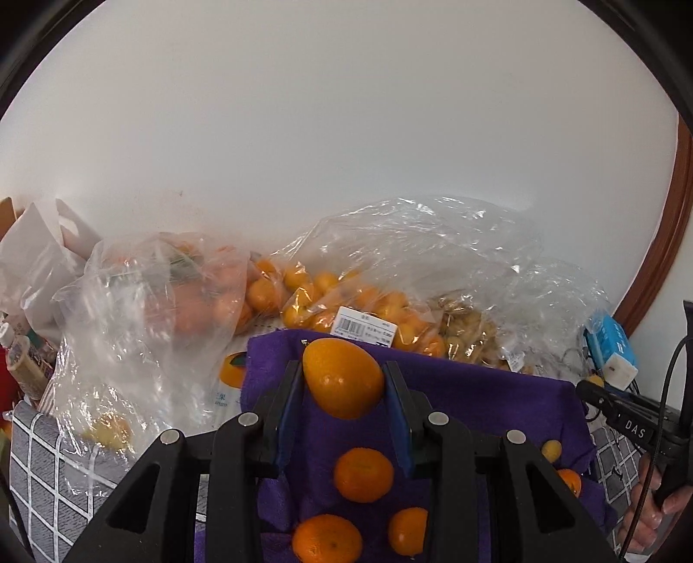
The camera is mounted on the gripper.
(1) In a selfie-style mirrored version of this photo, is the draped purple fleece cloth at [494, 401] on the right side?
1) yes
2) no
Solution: 2
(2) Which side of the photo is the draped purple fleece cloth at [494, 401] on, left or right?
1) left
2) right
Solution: 2
